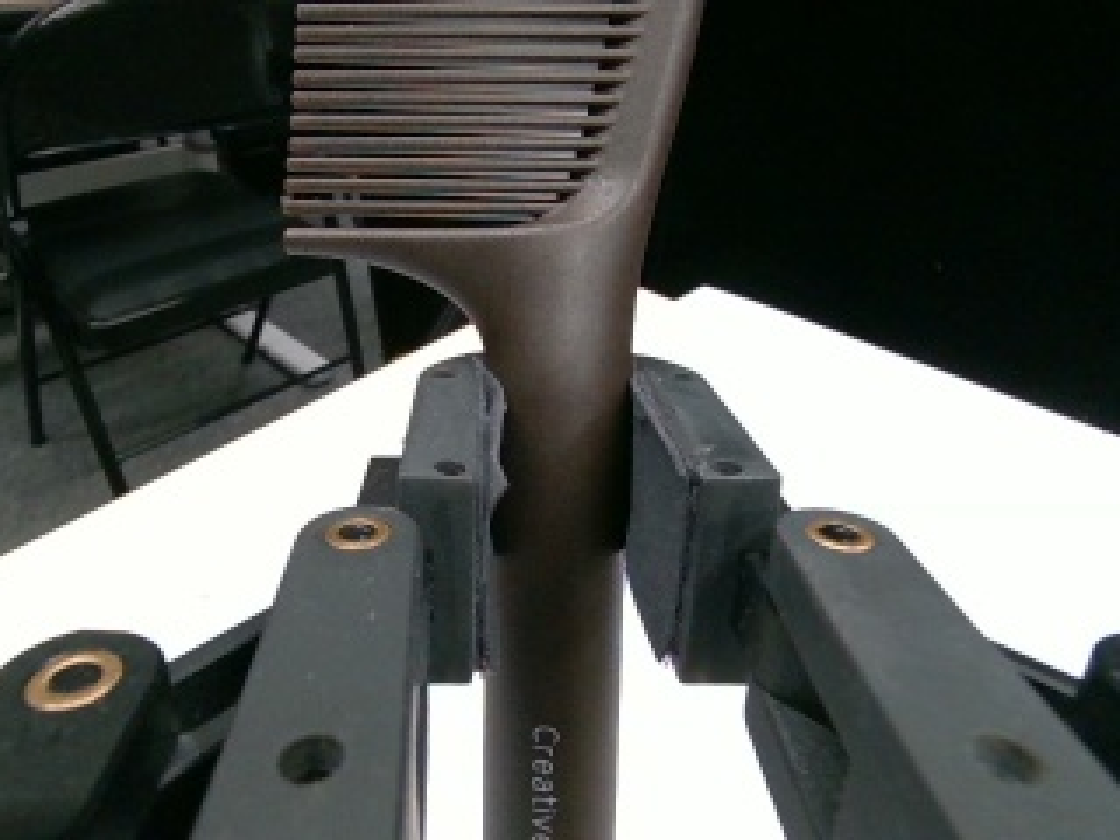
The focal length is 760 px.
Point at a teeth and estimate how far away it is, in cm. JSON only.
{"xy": [456, 92], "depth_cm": 9.4}
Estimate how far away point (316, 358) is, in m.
1.601
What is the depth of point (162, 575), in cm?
32.8
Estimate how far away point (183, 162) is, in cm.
145.9
